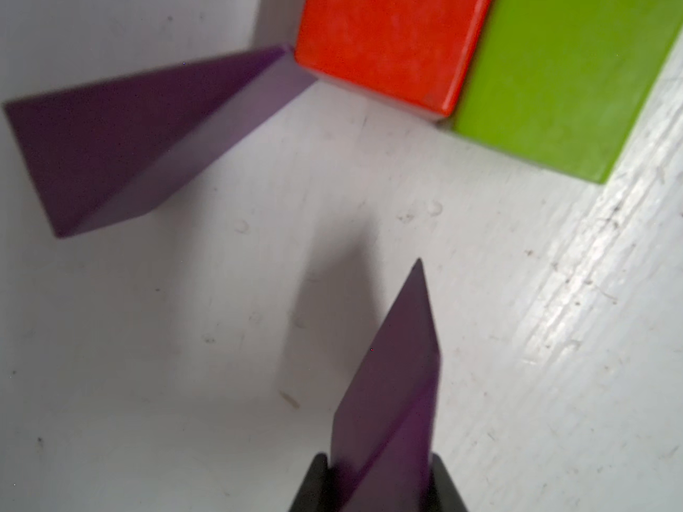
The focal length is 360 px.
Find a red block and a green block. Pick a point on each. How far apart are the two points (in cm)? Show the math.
Red block: pixel (393, 13), depth ≈ 5.8 cm
Green block: pixel (583, 24), depth ≈ 5.6 cm
Gap across the image ≈ 3.0 cm
Depth gap = 5.8 − 5.6 = 0.2 cm
Straight-line distance = √(gap across the image² + depth gap²) = √(3.0² + 0.2²) = 3.0 cm
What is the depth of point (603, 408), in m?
0.111
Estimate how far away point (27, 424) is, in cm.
13.6
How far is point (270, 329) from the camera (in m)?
0.113
